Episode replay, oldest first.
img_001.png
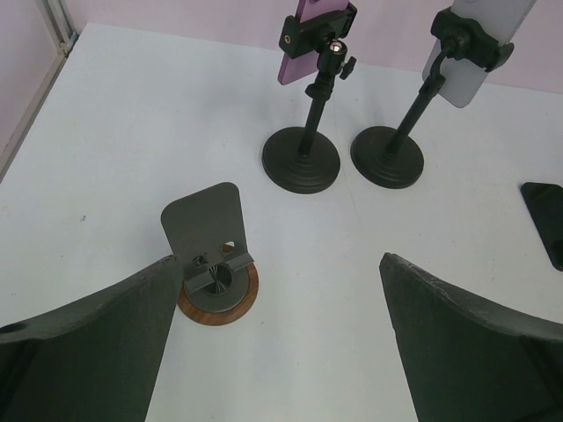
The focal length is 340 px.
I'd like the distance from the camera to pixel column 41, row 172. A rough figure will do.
43 cm.

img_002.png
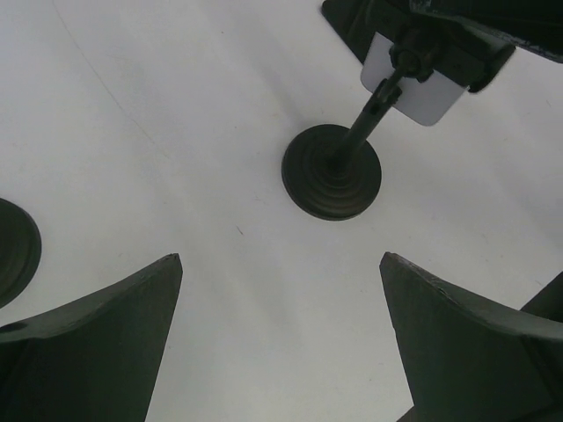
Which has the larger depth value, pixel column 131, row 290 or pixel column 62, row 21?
Pixel column 62, row 21.

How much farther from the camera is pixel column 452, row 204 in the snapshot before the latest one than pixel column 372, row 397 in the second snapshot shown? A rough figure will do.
17 cm.

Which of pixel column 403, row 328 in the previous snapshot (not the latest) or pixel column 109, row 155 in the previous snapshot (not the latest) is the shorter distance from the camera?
Pixel column 403, row 328 in the previous snapshot (not the latest).

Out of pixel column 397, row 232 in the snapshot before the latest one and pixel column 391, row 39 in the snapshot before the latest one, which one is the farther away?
Pixel column 391, row 39 in the snapshot before the latest one.

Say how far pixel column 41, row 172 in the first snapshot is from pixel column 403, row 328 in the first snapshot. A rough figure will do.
47 cm.

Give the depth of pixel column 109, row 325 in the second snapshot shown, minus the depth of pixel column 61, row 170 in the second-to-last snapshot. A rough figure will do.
-34 cm.

